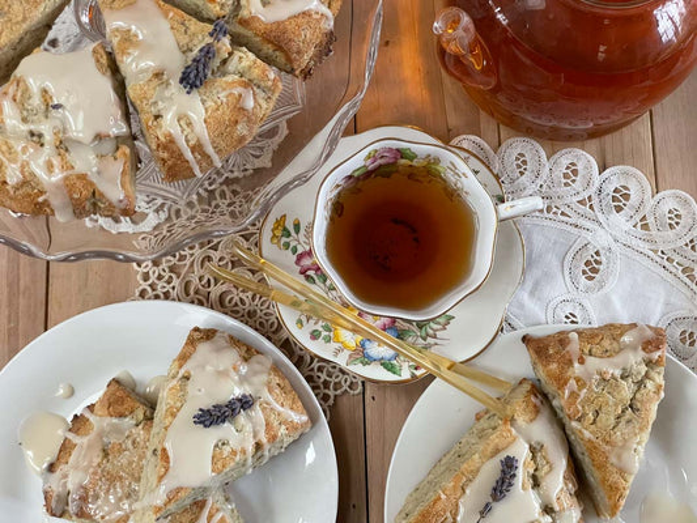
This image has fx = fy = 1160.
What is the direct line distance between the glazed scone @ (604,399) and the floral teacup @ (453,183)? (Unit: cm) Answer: about 13.4cm
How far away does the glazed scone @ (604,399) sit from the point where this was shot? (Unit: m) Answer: about 0.587m
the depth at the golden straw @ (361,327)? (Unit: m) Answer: about 0.614m
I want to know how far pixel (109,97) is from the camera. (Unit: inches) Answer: about 19.6in
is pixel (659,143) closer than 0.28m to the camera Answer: no
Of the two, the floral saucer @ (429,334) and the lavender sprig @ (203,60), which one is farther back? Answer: the floral saucer
